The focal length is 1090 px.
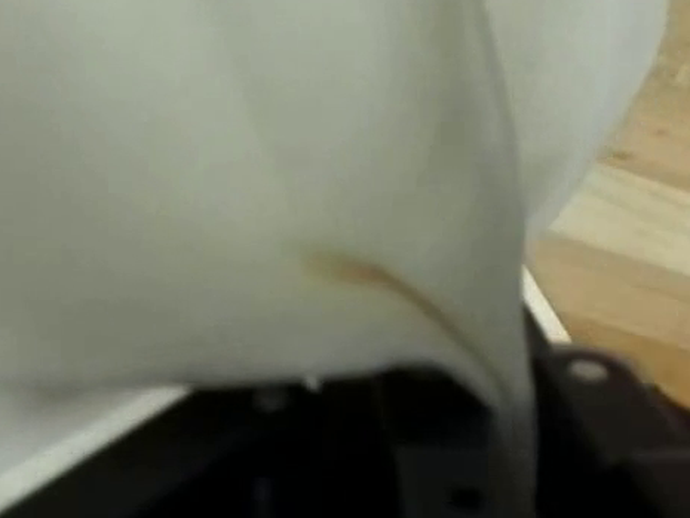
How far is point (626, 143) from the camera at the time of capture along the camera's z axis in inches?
10.99

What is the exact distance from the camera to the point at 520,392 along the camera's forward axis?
13.4cm

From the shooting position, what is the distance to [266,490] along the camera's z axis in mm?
113

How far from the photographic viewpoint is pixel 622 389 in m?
0.128

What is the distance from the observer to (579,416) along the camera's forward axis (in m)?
0.123

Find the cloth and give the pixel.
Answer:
[12,55]

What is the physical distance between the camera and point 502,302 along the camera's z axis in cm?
14.6

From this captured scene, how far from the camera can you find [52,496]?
101 millimetres
